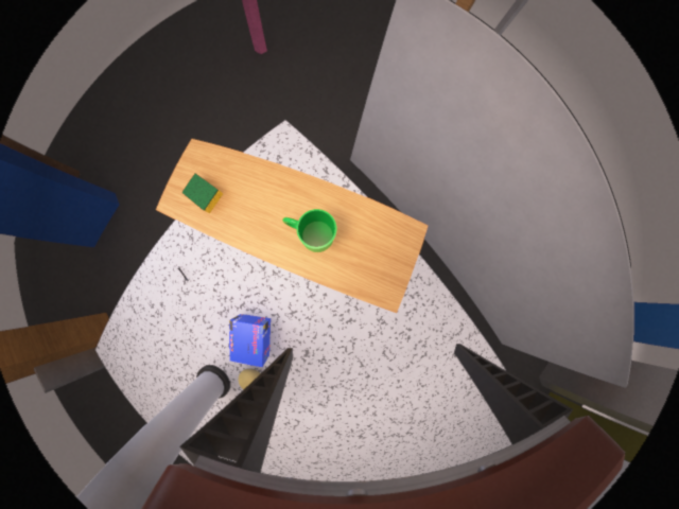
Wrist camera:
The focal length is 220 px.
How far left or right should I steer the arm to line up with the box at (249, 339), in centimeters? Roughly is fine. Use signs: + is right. -20
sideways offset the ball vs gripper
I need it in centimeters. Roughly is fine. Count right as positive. -22
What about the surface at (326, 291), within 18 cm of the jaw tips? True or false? false
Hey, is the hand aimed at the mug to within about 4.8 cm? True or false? false
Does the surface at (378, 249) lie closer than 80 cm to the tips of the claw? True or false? true
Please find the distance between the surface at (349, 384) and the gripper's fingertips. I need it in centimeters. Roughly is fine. 42
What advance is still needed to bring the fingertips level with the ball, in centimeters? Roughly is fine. 25
